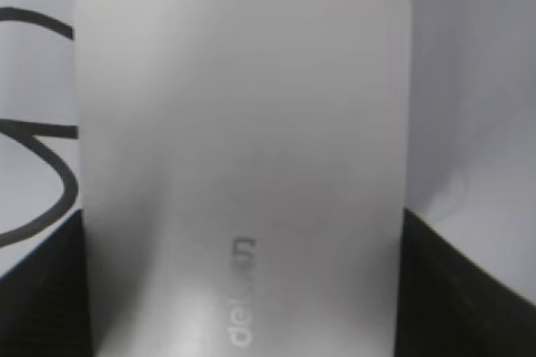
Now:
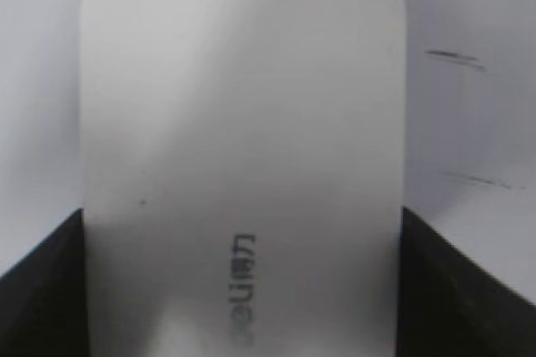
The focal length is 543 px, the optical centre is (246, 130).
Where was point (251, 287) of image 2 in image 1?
moved
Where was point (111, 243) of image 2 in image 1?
moved
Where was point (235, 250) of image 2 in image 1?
moved
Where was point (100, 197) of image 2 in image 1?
moved
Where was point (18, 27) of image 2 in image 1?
out of view
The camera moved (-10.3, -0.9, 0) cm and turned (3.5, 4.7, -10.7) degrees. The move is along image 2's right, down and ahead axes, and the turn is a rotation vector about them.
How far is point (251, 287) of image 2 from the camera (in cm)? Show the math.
In image 1: it moved, so can't triangulate
Estimated depth ≈ 10.5 cm
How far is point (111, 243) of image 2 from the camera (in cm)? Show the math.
In image 1: it moved, so can't triangulate
Estimated depth ≈ 10.5 cm
